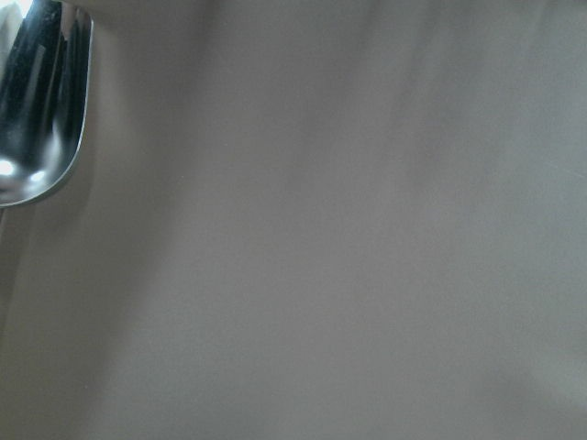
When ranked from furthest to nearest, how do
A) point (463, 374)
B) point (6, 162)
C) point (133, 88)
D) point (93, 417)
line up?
1. point (463, 374)
2. point (93, 417)
3. point (133, 88)
4. point (6, 162)

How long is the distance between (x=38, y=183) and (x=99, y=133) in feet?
0.19

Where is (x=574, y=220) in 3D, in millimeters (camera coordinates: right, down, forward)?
(226, 1, 341)

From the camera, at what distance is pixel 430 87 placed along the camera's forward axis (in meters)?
0.32

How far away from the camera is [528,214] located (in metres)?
0.34

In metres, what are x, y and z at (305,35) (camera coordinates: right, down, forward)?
(0.008, -0.134, 0.309)

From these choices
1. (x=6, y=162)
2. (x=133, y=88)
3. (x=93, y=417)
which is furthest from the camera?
(x=93, y=417)

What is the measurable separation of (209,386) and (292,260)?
118mm

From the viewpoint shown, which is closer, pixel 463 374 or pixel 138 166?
pixel 138 166

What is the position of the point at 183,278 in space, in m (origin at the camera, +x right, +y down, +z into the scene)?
(-0.084, 0.045, 0.321)

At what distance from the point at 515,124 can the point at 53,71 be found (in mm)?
332

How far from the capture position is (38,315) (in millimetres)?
315

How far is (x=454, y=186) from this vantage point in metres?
0.33

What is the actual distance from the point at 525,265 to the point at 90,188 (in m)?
0.34

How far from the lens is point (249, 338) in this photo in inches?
13.01

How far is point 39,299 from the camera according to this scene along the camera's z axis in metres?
0.31

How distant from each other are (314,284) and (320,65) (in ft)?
0.54

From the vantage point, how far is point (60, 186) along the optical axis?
0.26m

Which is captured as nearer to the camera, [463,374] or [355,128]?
[355,128]

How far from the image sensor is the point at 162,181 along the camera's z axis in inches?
12.30

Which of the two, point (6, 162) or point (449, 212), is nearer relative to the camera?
point (6, 162)

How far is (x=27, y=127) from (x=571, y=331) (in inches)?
17.18

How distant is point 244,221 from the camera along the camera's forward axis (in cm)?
32.0
